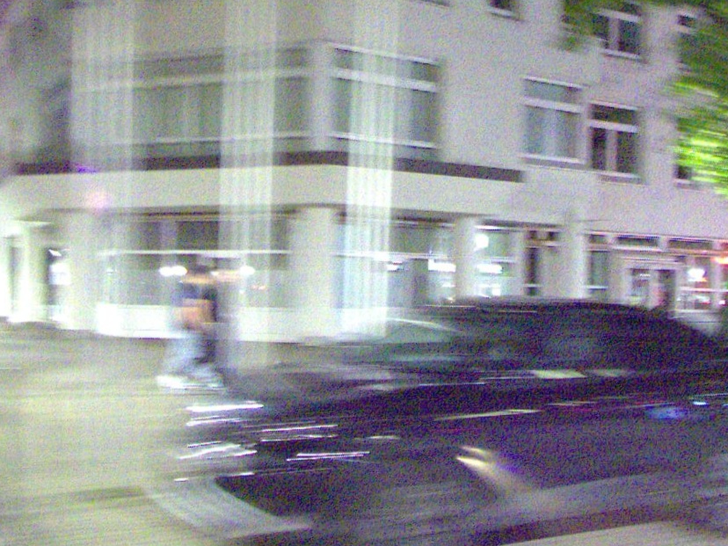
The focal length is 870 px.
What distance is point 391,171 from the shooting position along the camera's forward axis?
69.2ft

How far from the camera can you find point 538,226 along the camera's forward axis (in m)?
27.5

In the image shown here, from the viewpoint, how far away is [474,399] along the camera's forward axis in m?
4.80

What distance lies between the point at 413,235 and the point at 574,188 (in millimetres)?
4931

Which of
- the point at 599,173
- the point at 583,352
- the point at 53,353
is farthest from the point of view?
the point at 599,173

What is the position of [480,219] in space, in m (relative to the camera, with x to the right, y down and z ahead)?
(3.38, -1.50, 26.06)

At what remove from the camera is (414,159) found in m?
21.3

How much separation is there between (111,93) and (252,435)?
3.11m

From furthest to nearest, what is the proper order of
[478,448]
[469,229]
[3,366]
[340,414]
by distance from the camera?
[469,229], [3,366], [478,448], [340,414]

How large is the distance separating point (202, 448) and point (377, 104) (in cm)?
384

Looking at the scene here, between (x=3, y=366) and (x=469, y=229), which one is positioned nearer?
(x=3, y=366)

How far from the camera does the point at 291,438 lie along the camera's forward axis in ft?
14.6

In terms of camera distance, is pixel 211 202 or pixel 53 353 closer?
pixel 53 353

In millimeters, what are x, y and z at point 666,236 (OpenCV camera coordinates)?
(10379, -1178, 31114)

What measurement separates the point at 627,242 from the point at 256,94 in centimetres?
2458

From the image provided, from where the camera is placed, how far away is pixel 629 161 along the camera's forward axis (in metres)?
29.7

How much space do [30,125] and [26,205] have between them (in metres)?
4.00

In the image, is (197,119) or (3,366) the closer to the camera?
(3,366)

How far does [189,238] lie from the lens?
2389cm

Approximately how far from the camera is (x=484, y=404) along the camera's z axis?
4.85 metres

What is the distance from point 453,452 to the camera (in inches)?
187

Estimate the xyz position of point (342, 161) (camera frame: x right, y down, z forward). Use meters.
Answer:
(-0.53, -2.48, 20.20)

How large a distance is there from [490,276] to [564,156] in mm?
3998
